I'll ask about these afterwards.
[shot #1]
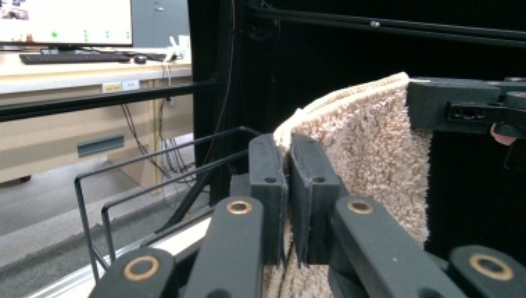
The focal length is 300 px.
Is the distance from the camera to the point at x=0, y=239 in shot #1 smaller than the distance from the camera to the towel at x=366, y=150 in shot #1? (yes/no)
No.
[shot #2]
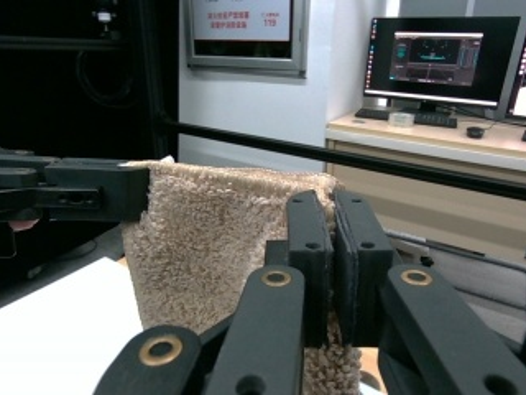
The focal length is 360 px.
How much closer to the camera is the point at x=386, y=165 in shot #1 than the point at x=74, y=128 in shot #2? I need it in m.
1.3m.
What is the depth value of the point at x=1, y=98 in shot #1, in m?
Around 1.0m.
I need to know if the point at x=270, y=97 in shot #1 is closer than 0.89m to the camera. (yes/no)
No.
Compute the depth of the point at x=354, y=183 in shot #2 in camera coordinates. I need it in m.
Around 1.5m.
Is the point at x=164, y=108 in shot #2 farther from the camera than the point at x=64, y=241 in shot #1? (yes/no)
Yes.
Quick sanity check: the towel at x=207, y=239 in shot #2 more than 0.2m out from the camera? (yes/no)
No.
